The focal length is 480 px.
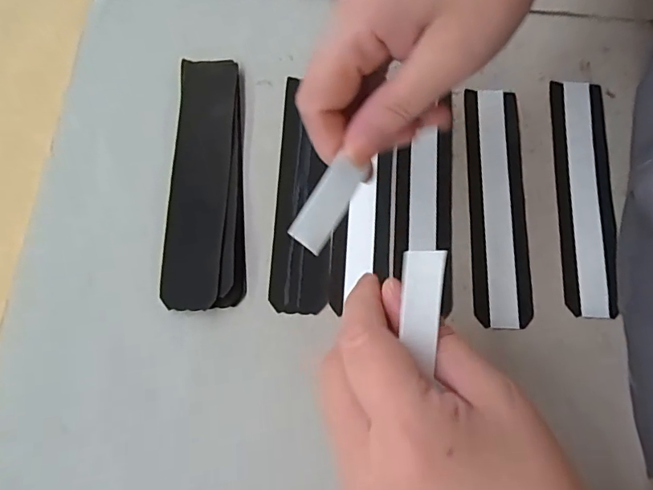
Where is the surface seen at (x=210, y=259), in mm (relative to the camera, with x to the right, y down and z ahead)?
(-62, 8, 259)

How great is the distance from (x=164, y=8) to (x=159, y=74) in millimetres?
49

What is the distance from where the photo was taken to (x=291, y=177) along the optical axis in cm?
27.6

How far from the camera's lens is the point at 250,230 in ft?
0.885

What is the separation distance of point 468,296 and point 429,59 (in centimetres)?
13.0

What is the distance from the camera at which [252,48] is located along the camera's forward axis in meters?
0.295

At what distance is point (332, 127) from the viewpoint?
19.8 centimetres

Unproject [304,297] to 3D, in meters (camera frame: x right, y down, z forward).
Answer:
(-0.012, 0.028, 0.259)

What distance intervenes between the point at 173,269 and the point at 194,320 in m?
0.030

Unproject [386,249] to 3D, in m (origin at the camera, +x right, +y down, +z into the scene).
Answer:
(0.033, 0.002, 0.261)

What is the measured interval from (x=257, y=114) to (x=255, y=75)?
0.026m

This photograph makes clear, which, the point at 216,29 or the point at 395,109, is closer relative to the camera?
the point at 395,109

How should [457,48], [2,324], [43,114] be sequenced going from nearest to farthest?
[457,48] < [2,324] < [43,114]

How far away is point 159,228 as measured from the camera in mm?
263

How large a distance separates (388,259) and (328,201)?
0.253 feet

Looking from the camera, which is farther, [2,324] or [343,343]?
[2,324]

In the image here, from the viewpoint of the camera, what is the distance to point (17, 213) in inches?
10.62

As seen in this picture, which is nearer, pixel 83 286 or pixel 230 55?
pixel 83 286

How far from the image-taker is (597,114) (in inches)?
11.46

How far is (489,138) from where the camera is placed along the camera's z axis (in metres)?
0.274

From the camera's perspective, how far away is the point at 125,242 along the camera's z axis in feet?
0.862

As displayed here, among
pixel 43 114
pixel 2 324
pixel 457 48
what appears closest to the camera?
pixel 457 48

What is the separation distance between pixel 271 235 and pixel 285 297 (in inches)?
1.41
